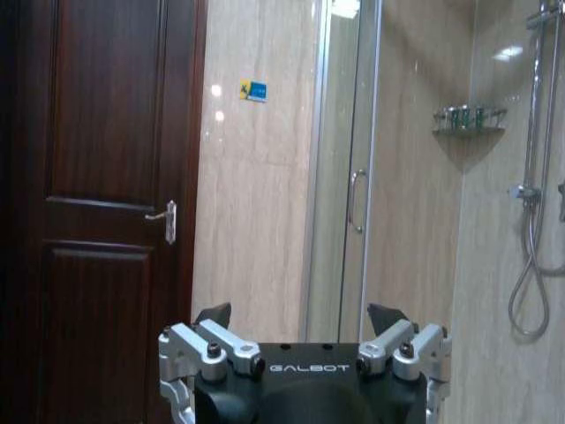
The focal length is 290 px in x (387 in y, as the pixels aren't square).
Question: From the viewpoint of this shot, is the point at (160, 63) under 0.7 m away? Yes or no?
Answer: No.

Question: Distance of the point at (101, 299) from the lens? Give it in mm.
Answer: About 1243 mm from the camera.

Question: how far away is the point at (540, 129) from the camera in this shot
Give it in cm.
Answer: Around 119.9 cm.

